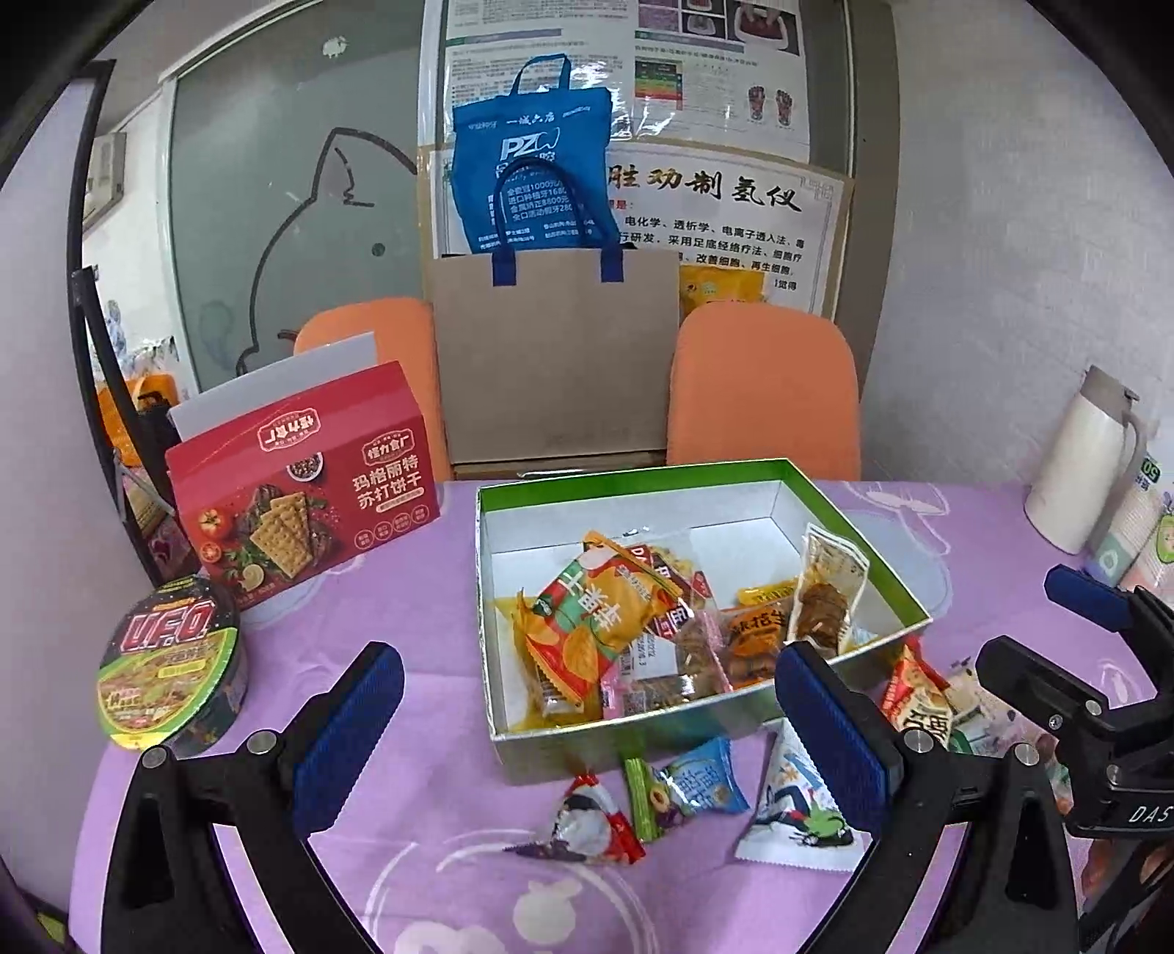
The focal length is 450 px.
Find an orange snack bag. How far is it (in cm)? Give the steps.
Position in the image: (605, 597)
Endpoints: (538, 667), (639, 561)
Span in pixels = sqrt((639 - 538)^2 + (667 - 561)^2) = 146 px
True span ≈ 8.3 cm
Depth = focal length * true span / span in pixels = 450 * 8.3 / 146 = 25.6 cm
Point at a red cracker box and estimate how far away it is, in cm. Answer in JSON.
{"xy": [320, 475], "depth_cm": 31.7}
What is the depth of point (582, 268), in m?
0.660
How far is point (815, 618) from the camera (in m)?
0.242
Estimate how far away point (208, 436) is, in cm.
26.3
